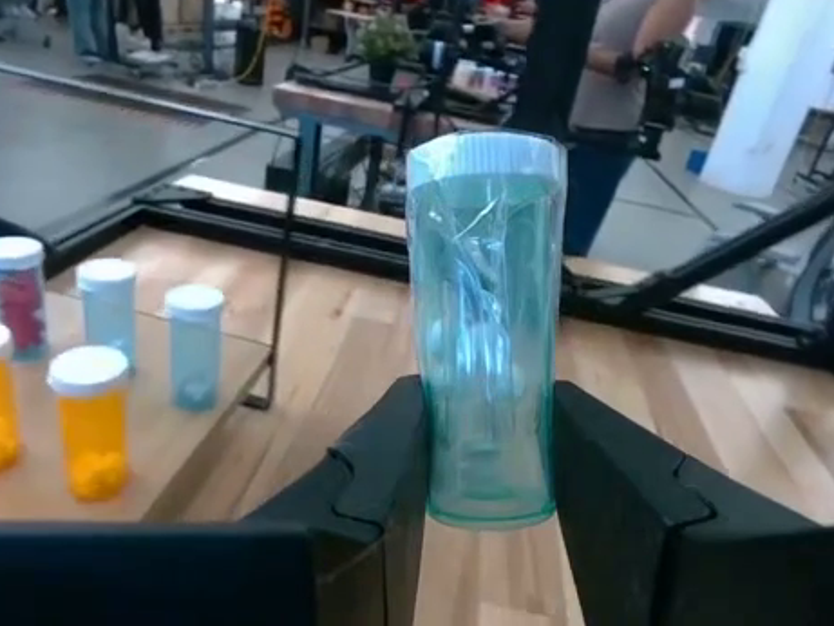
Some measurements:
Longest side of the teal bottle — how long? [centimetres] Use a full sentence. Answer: At its longest, the teal bottle measures roughly 6.5 cm.
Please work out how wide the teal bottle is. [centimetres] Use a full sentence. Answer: The real width of the teal bottle is roughly 2.4 cm.
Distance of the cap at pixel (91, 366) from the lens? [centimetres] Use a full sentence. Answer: Looking through the camera, the cap at pixel (91, 366) is about 22.2 cm away.
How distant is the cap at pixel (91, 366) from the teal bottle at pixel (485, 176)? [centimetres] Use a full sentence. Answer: The straight-line distance between the teal bottle at pixel (485, 176) and the cap at pixel (91, 366) is 19.4 cm.
